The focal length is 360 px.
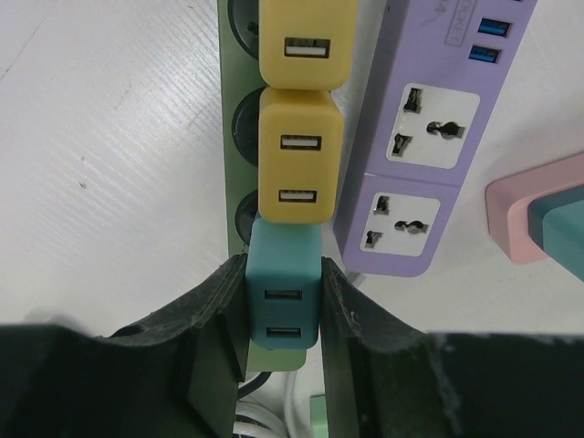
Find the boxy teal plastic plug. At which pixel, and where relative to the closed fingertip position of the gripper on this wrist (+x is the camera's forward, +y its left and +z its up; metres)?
(285, 297), offset (-0.053, -0.002, -0.004)

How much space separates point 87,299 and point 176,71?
159mm

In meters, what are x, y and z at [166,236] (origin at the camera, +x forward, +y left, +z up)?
(0.208, 0.076, -0.008)

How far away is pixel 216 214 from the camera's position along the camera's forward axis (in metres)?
0.202

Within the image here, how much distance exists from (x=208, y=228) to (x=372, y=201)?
95 mm

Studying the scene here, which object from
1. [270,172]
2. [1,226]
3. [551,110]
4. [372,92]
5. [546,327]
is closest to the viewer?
[270,172]

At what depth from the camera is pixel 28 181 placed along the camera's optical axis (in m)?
0.188

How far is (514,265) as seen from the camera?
230 mm

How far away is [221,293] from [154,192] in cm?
11.4

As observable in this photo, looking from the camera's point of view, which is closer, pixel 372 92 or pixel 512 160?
pixel 372 92

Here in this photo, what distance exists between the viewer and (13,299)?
0.227 m

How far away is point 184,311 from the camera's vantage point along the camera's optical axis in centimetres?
9.1

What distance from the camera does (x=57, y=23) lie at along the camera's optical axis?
0.153 meters

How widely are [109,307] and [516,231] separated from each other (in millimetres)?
248

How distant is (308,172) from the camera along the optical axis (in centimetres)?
11.1

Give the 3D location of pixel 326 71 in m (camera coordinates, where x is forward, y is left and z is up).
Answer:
(0.097, -0.008, 0.041)

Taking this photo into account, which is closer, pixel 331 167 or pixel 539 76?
pixel 331 167

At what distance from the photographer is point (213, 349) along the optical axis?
0.133ft
